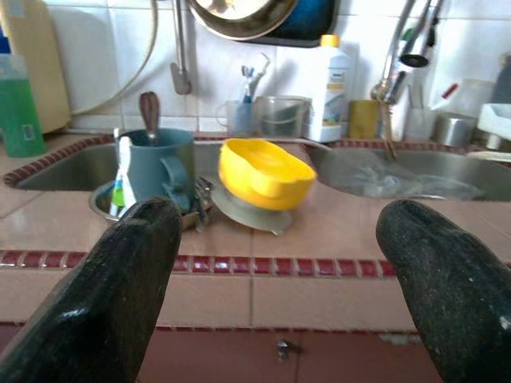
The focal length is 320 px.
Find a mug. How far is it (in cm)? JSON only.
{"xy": [162, 167], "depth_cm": 31.2}
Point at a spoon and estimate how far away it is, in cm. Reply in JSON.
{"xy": [149, 103], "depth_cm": 26.3}
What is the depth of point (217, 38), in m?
0.735
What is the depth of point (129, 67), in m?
0.756
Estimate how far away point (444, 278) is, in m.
0.072
